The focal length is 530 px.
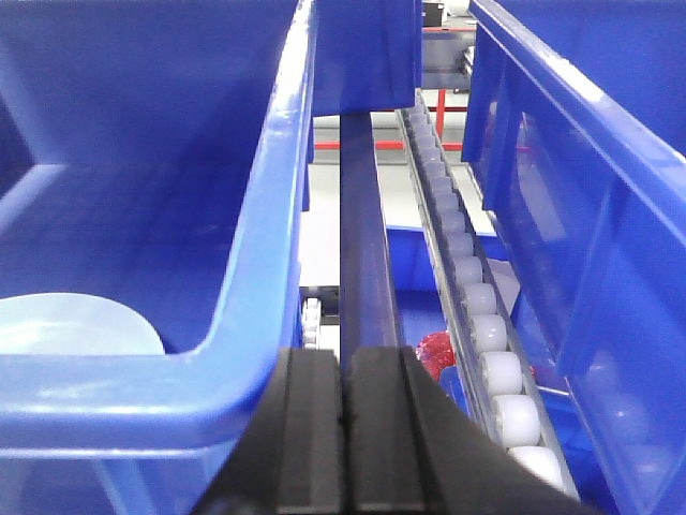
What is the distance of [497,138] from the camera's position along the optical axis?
0.438m

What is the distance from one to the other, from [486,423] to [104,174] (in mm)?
439

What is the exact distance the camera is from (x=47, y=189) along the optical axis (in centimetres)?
52.7

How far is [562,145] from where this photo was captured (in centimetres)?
31.8

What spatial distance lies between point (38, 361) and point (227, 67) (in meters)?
0.445

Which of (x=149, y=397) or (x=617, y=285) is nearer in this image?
(x=149, y=397)

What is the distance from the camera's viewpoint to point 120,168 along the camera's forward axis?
1.845 feet

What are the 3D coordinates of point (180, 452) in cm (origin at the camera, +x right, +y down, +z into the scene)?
(-3.3, 4.3, 10.9)

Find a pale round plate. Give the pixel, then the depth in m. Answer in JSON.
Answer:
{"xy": [76, 326], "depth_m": 0.358}

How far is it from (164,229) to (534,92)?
320mm

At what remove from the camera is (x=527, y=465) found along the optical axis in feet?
1.054

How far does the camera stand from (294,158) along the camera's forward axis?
19.2 cm

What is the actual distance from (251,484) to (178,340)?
308 millimetres

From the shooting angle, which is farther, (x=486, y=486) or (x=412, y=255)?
(x=412, y=255)

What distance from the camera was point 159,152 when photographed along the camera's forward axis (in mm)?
557

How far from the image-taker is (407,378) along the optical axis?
0.097 meters

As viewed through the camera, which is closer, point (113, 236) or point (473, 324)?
point (473, 324)

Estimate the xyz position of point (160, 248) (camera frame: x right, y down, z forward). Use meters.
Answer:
(-0.153, 0.007, 0.447)
